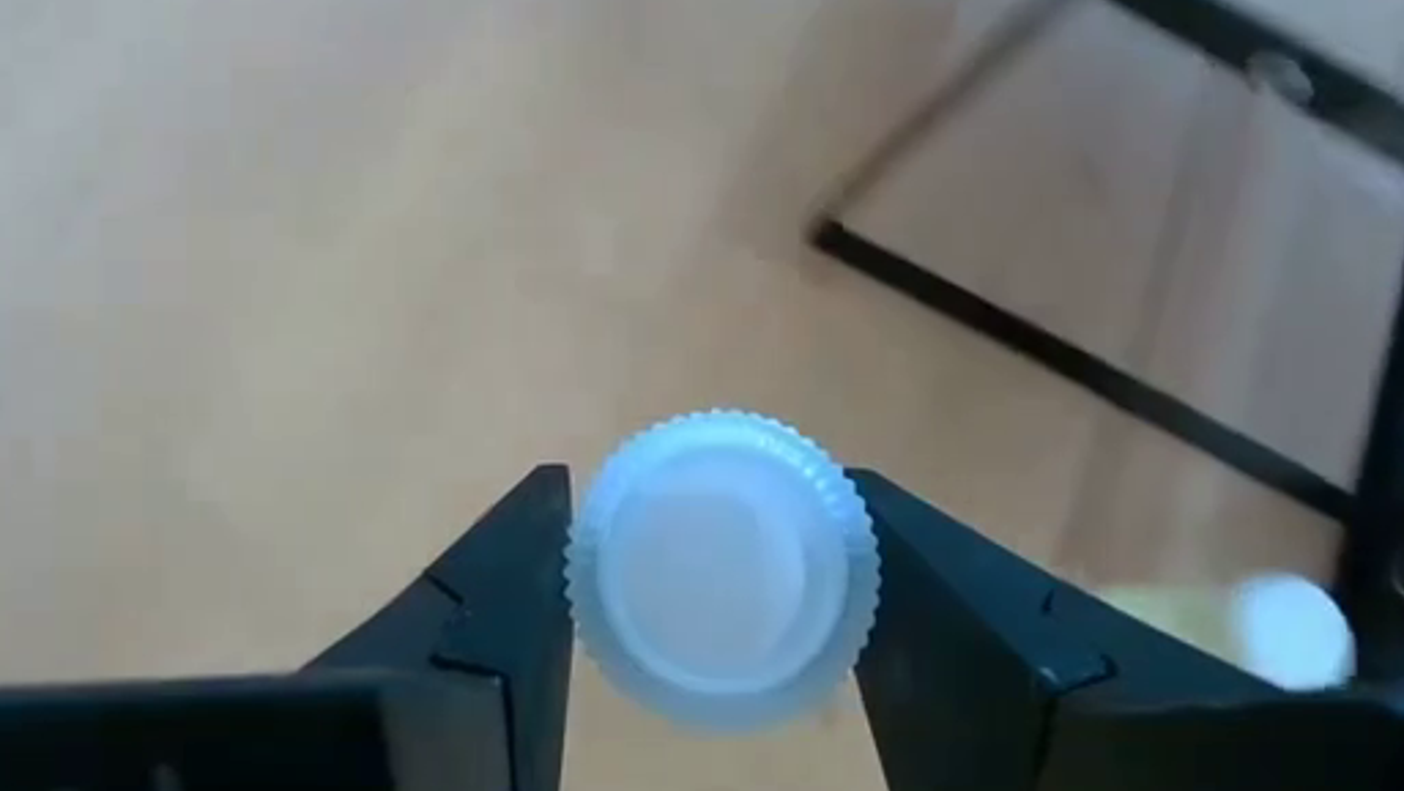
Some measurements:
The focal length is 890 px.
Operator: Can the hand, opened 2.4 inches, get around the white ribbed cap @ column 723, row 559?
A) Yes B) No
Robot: A
